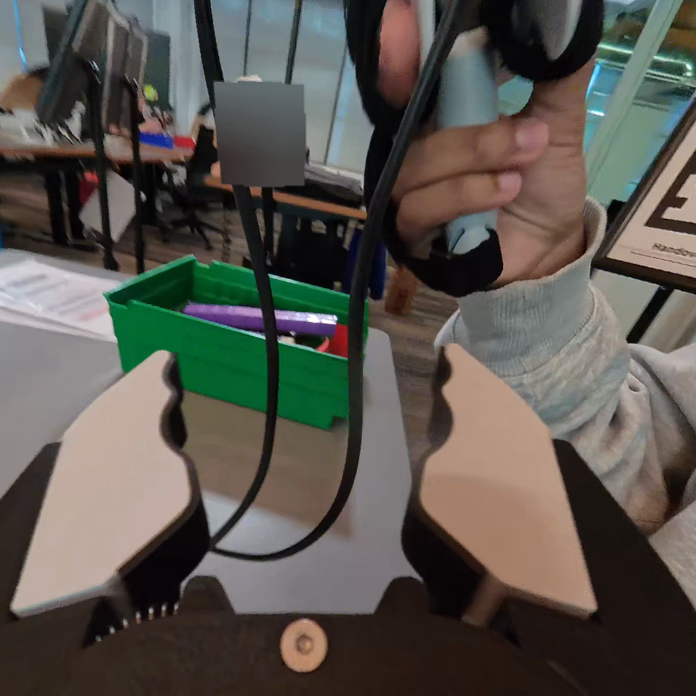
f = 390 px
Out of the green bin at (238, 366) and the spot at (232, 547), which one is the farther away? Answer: green bin at (238, 366)
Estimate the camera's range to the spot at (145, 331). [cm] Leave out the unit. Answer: 41.7
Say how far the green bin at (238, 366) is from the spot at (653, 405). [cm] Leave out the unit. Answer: 37.4
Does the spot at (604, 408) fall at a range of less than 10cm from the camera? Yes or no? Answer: No.
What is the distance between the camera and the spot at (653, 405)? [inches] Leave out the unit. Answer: 13.2
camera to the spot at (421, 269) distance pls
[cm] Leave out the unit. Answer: 19.1
